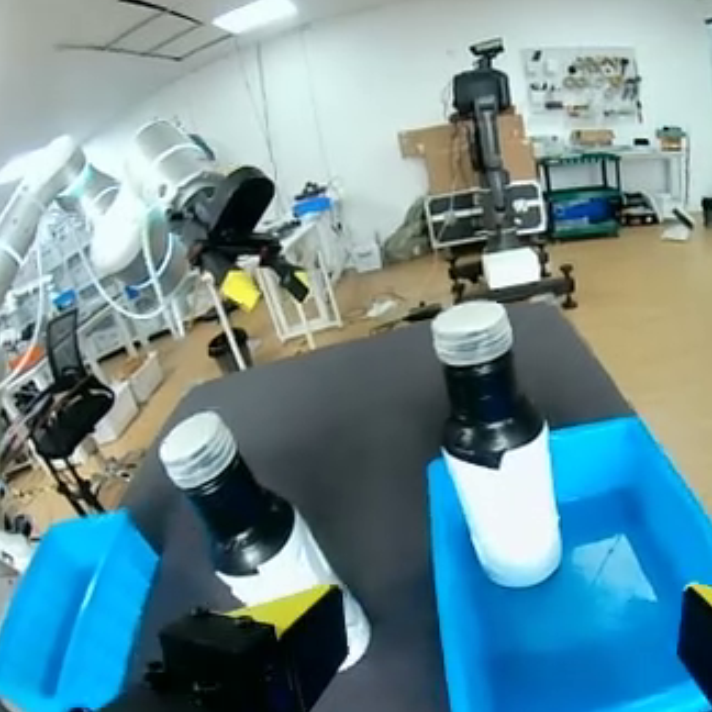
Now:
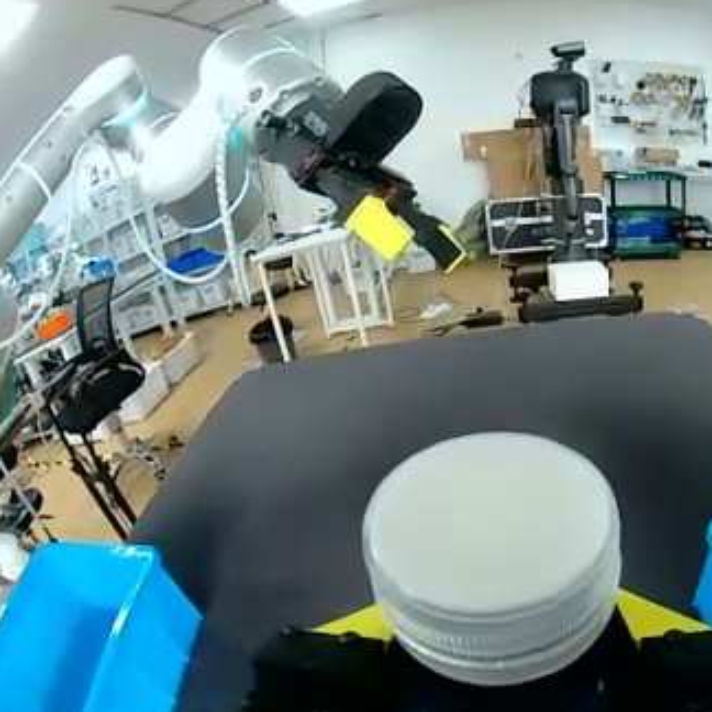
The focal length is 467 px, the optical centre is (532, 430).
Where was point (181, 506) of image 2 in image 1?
[146, 495]
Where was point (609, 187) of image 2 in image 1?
[544, 173]
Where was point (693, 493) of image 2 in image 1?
hidden
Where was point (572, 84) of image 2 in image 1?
[491, 82]
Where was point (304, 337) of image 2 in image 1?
[260, 345]
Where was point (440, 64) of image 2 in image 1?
[373, 68]
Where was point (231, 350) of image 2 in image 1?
[193, 364]
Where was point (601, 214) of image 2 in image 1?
[537, 200]
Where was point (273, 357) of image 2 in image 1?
[231, 367]
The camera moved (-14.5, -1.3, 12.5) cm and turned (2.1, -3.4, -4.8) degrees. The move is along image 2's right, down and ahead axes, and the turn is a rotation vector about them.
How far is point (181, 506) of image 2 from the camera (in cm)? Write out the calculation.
Same point in image 1: (146, 495)
Lens distortion: too large to triangulate
Estimated depth ≈ 35.4 cm
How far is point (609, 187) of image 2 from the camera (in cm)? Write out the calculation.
Same point in image 1: (544, 173)
Lens distortion: too large to triangulate
Estimated depth ≈ 344.2 cm
